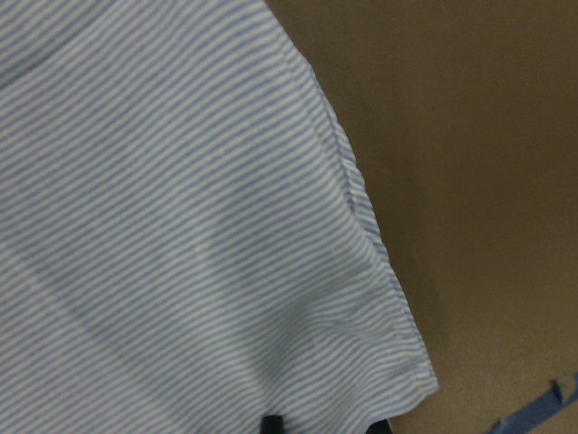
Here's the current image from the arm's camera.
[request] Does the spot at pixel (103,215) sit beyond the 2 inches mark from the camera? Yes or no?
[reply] yes
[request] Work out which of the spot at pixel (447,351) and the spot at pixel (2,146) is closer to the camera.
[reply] spot at pixel (2,146)
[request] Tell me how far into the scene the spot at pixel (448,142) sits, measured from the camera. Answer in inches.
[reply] 5.9
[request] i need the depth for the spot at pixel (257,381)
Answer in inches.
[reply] 5.6
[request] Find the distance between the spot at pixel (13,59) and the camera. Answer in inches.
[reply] 4.8
